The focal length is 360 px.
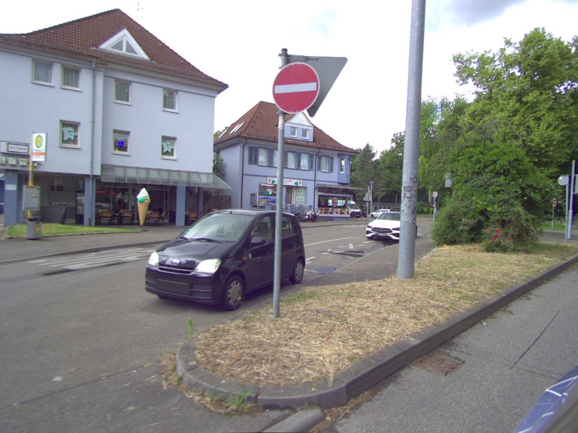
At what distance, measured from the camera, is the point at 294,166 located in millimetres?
35580

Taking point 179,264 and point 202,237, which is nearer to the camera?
point 179,264

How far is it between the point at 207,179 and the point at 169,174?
2521 mm

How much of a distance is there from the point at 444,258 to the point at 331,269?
3.03 meters

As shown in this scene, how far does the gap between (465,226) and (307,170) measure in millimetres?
24680

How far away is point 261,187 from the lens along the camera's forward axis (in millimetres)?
37843

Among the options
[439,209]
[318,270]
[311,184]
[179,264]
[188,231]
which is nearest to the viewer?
[179,264]

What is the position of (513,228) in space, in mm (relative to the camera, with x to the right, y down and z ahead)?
(7095, 368, 11798)

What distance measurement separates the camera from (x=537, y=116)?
18883 millimetres

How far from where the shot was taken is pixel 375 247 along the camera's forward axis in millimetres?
14573

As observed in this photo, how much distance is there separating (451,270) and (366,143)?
64644mm

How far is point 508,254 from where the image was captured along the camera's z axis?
10812 millimetres

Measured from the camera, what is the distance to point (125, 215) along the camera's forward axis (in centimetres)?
2058

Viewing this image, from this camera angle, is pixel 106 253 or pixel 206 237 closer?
pixel 206 237

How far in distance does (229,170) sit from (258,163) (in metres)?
3.12

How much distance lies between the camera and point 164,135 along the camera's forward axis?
2180cm

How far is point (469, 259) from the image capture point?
382 inches

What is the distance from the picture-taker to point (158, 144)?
21.4 m

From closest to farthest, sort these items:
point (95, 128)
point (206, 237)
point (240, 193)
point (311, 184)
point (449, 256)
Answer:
point (206, 237), point (449, 256), point (95, 128), point (240, 193), point (311, 184)

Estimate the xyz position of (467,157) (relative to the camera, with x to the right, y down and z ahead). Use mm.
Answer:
(6339, -2015, 13138)

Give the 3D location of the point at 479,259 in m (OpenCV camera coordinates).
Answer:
(5.00, 1.09, 9.76)

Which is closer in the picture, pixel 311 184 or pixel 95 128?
pixel 95 128

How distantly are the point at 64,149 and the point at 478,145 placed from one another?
1920 centimetres
